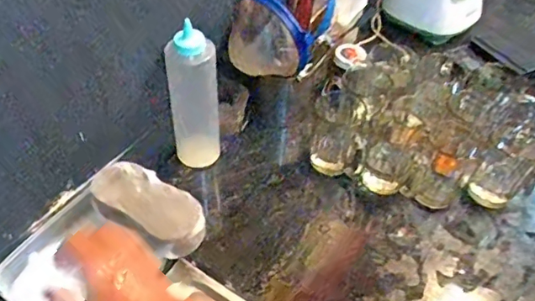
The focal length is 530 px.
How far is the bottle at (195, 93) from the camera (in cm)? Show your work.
Edges: (188, 18), (195, 168)
Physical size ~ 21.9 cm
Size in pixels = sqrt((195 - 188)**2 + (168 - 18)**2) = 150 px
Depth = focal length * physical size / size in pixels = 530 * 21.9 / 150 = 77.4 cm
